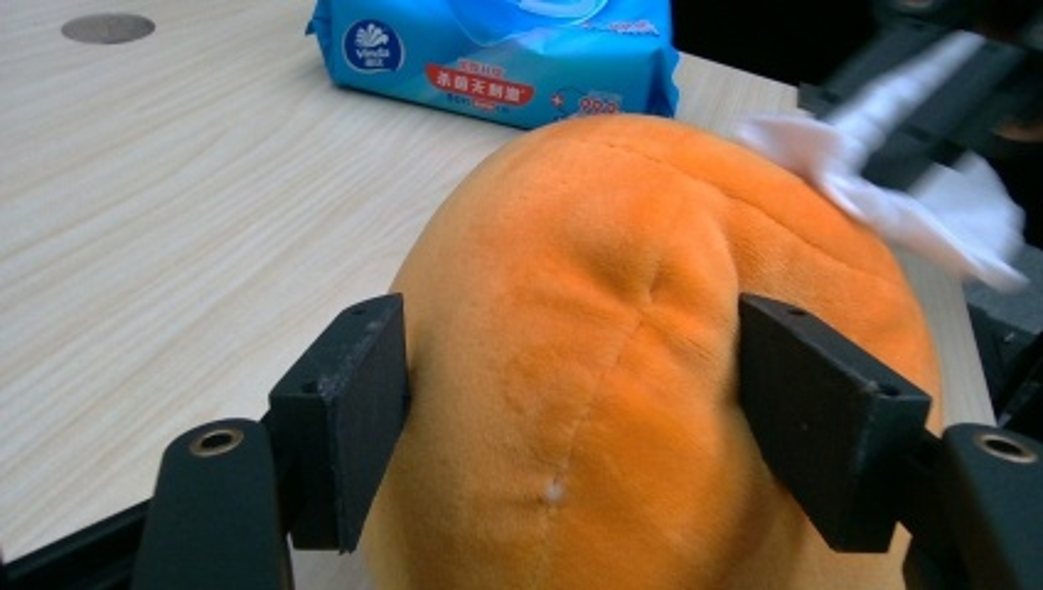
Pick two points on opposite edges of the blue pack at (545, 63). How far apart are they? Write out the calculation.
Actual size ≈ 19.6 cm
Edge pixels: (325, 63), (675, 63)
Size in pixels = 675 - 325 = 350 px
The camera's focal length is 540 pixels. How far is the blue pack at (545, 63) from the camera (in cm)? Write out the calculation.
Depth = focal length × actual size / size in pixels = 540 × 19.6 / 350 = 30.2 cm
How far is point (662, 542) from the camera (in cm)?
7.8
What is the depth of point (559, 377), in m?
0.08
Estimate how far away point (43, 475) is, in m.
0.15
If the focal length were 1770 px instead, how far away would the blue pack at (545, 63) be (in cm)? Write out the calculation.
Depth = focal length × actual size / size in pixels = 1770 × 19.6 / 350 = 99.1 cm
